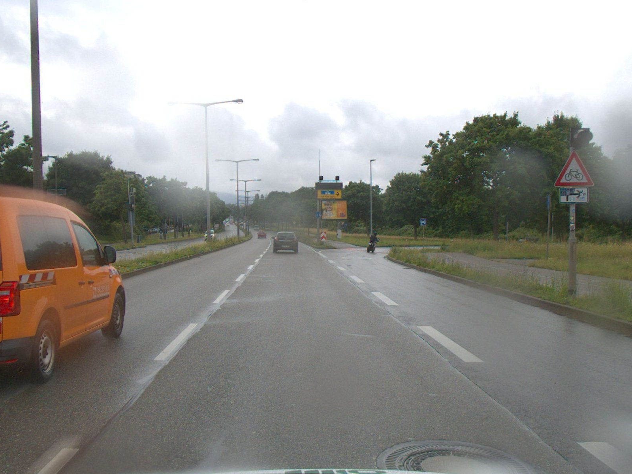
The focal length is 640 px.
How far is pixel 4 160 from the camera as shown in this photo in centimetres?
5711

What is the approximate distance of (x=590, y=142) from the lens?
67.7 metres

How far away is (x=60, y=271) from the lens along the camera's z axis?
674cm

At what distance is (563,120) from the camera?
67.8 meters

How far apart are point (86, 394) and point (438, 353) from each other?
165 inches

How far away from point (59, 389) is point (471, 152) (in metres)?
58.7

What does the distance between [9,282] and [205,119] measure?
43267 mm

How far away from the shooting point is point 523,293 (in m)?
15.3

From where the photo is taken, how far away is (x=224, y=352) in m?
7.82

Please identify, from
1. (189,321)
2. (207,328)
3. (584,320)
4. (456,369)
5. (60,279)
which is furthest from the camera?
(584,320)

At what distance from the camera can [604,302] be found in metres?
12.3

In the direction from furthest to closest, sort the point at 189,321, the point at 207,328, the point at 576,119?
the point at 576,119 > the point at 189,321 > the point at 207,328

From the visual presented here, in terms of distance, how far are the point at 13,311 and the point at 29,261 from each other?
448 mm

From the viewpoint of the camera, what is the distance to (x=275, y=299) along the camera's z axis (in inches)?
539

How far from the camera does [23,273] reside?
5.77 meters

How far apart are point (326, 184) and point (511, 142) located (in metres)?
17.2

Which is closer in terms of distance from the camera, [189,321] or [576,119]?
[189,321]

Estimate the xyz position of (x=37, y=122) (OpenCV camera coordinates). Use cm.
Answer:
(-639, -250, 1450)

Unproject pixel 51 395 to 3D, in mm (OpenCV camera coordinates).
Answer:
(-2400, 1374, 5742)

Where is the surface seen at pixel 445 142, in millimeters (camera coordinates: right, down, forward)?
(12545, -8771, 62015)

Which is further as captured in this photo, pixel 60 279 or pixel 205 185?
pixel 205 185

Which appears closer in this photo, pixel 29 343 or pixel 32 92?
pixel 29 343

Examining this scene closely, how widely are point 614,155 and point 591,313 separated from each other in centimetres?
6866
